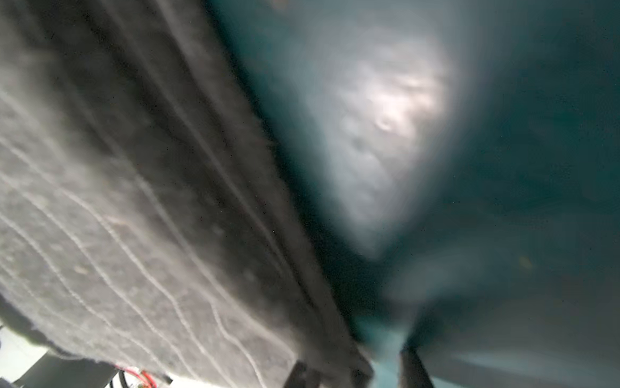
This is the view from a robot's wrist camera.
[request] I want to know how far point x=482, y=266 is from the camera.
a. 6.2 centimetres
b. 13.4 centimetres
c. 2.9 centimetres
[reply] a
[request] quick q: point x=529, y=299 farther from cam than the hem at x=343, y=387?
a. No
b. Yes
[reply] a
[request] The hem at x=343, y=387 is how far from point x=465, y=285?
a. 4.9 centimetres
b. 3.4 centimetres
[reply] a
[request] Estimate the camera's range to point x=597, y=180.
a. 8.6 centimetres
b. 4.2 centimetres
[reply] b
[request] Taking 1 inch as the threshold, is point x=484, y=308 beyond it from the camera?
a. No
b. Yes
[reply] b
